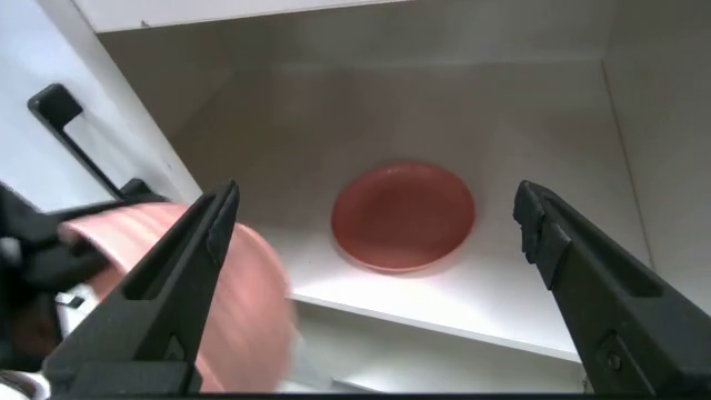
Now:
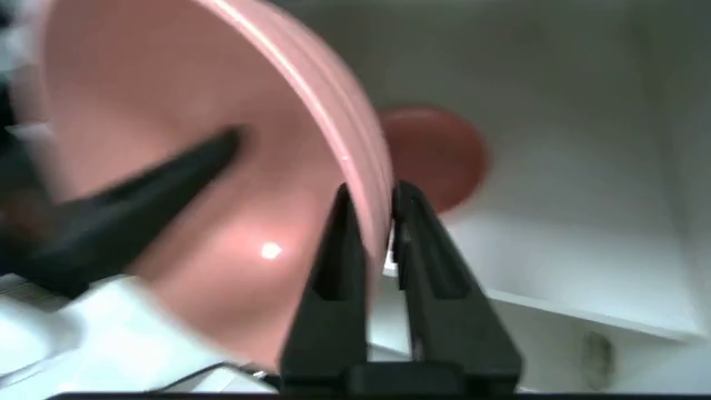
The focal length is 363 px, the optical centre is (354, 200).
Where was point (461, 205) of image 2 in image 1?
[452, 250]
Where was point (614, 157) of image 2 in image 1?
[589, 204]
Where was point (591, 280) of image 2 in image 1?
hidden
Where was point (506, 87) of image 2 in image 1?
[490, 141]
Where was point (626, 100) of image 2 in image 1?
[597, 152]
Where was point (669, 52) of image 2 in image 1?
[631, 110]
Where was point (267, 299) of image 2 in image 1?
[277, 336]
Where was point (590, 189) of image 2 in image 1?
hidden
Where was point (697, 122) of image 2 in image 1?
[656, 173]
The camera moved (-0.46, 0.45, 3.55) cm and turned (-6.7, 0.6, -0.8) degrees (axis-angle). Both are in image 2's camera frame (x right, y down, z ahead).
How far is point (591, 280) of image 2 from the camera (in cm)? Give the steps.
In image 1: hidden, so can't triangulate
Depth by eye ≈ 27.4 cm
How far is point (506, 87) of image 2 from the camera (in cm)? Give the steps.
In image 1: (490, 141)
Lens distortion: small
Without the rotation = (490, 141) rotated by (6.7, -0.6, 0.8) degrees = (490, 99)
Shift in x = 490 − 506 = -16 px
Pixels from centre = 490 − 354 = 136 px
Depth = (focal length × move right − pixels from centre × move ahead) ÷ shift = (363 × (-0.46) − 136 × 3.55) ÷ (-16) = (-166.98 − 482.8) ÷ (-16) = -649.78 ÷ (-16) = 40.6 cm
